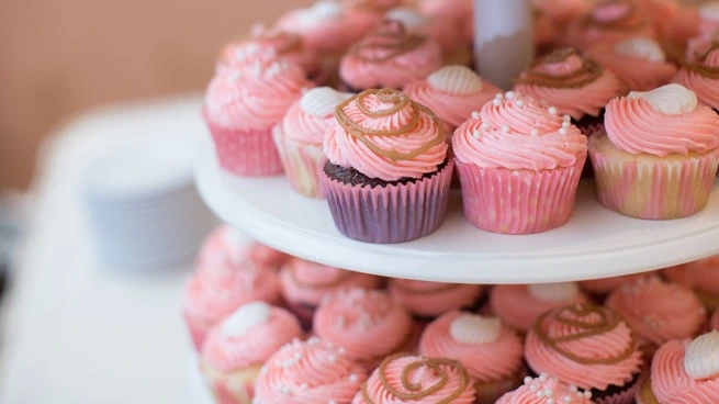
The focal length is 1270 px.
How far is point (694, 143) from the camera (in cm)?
65.7
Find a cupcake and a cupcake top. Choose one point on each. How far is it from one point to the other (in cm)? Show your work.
Cupcake: pixel (385, 168), depth ≈ 66.1 cm
Cupcake top: pixel (519, 136), depth ≈ 66.0 cm
Difference in the image plane ≈ 7.1 cm
Depth difference = 66.1 − 66.0 = 0.1 cm
Distance = √(difference in the image plane² + depth difference²) = √(7.1² + 0.1²) = 7.1 cm
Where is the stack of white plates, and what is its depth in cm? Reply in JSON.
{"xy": [146, 204], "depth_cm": 111.1}
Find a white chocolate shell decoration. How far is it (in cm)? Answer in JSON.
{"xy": [669, 99], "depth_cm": 67.2}
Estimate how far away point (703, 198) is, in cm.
67.1
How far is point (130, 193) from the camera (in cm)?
110.7
